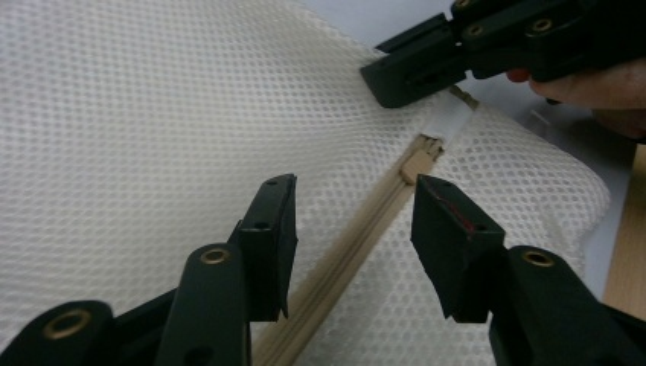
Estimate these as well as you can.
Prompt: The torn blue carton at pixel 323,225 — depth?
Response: This photo doesn't show any torn blue carton.

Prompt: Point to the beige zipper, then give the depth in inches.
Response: 358,246, 6.0 inches

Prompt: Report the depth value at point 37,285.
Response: Approx. 5.2 inches.

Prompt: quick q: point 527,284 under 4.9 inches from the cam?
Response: Yes.

